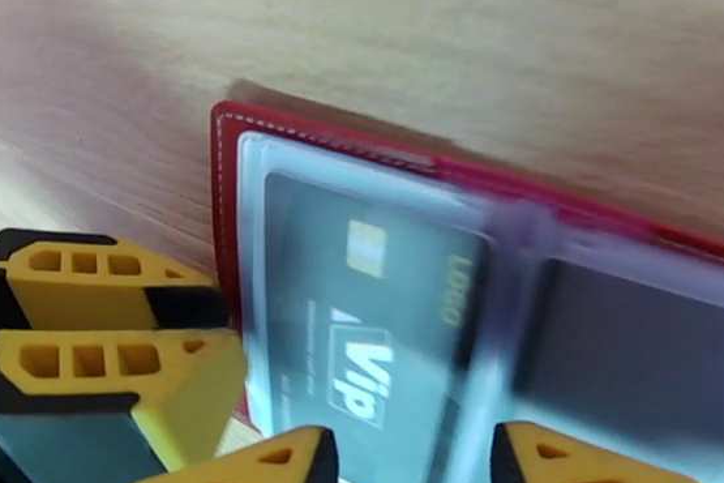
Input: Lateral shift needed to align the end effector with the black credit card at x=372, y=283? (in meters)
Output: left: 0.010 meters
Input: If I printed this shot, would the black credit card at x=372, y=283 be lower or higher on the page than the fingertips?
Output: higher
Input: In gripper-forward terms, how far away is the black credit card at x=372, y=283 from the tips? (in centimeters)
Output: 3.6 centimeters
